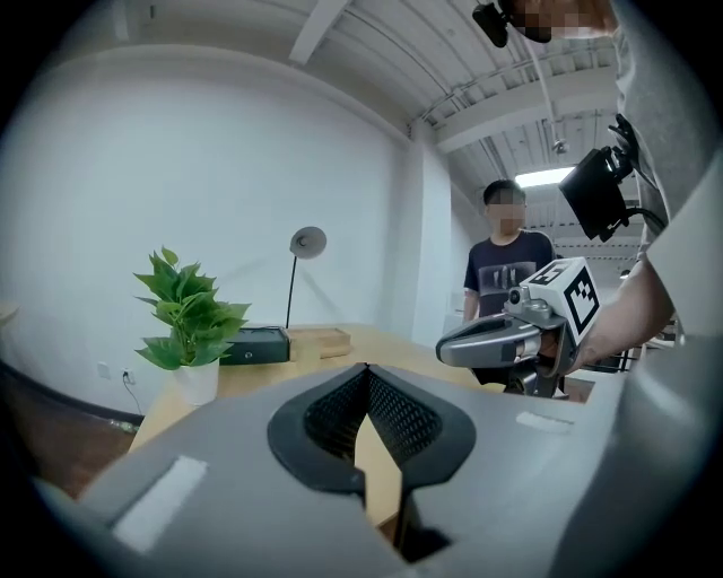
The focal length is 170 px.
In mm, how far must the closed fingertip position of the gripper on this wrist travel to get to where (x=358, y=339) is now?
767

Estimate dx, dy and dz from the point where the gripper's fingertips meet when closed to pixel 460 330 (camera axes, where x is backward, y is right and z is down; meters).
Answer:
(-0.072, 0.104, -0.001)

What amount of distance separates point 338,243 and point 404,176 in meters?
1.035

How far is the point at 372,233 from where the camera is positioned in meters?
1.300

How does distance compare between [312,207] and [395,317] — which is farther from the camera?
[395,317]

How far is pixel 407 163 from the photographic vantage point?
4.823ft

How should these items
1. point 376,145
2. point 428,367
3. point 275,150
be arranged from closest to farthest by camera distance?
point 428,367 < point 275,150 < point 376,145

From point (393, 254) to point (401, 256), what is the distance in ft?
0.237

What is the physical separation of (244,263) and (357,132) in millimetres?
1366

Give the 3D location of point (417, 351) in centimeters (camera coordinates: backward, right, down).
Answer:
(-72.8, 24.0, 30.0)

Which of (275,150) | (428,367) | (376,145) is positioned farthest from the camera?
(376,145)

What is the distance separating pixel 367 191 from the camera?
1.254 metres

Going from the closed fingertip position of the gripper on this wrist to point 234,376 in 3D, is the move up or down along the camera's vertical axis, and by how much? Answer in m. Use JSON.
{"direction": "down", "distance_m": 0.179}

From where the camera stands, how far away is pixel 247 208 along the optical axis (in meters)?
0.792

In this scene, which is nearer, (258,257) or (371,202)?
(258,257)

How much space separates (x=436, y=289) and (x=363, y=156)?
1.302 m

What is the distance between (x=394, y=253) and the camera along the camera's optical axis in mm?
1456

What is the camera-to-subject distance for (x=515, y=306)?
0.166m

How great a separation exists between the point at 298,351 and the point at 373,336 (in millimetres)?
540

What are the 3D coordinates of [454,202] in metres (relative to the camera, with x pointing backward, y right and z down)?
(-2.115, 1.275, -1.186)

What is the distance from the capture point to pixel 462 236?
7.411 feet

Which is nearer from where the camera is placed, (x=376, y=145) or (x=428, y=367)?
(x=428, y=367)

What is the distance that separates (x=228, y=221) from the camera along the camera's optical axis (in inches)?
29.12

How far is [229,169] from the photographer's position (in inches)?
27.43

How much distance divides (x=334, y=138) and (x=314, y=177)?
1.390 feet

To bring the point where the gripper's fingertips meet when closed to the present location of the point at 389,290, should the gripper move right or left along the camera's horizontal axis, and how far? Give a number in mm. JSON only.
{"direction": "right", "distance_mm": 200}

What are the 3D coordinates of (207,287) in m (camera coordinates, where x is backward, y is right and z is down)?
(-0.241, -0.281, 0.002)
